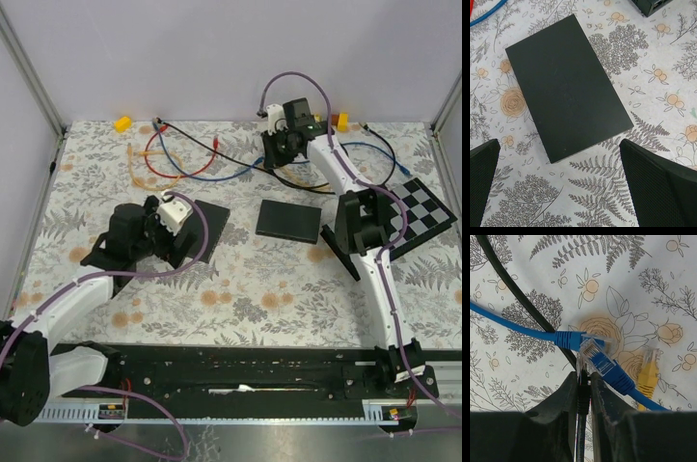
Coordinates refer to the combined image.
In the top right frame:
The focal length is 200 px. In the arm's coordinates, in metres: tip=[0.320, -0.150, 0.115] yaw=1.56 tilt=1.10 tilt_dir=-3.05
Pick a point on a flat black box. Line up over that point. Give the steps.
Flat black box: at (567, 87)
Going straight down, the gripper lands at: (574, 148)
Error right in the image ≈ -0.007 m
Error up in the image ≈ 0.070 m
Image right, in the arm's axes = (cos(yaw), sin(yaw)) = (cos(1.56), sin(1.56)) = (0.011, 1.000)
Image up, in the arm's axes = (-sin(yaw), cos(yaw)) = (-1.000, 0.011)
Move = error right * image right + error up * image up = -0.007 * (0.011, 1.000) + 0.070 * (-1.000, 0.011) = (-0.070, -0.006) m
Target = tip + move = (0.320, -0.150) + (-0.070, -0.006) = (0.250, -0.156) m
Length of the move = sqrt((-0.070)^2 + (-0.006)^2) = 0.070 m
Lined up to begin with (within 0.02 m)? 0.070 >= 0.02, so no
